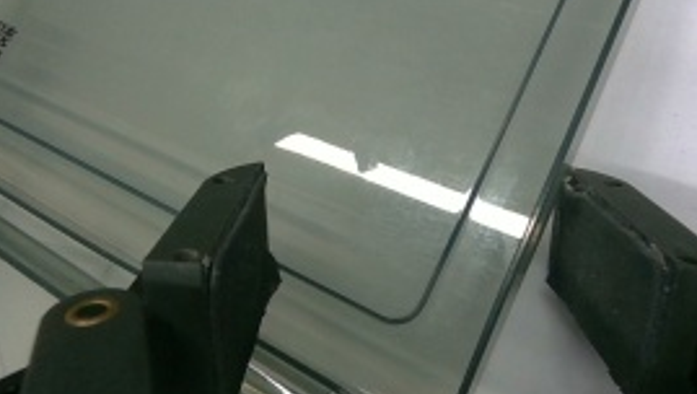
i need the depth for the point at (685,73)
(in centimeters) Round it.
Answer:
11
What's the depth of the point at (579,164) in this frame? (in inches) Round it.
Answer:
4
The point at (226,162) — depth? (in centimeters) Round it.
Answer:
13
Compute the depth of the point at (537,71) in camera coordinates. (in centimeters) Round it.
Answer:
12
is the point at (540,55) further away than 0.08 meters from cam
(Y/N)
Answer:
Y
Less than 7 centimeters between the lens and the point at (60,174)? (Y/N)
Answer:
N
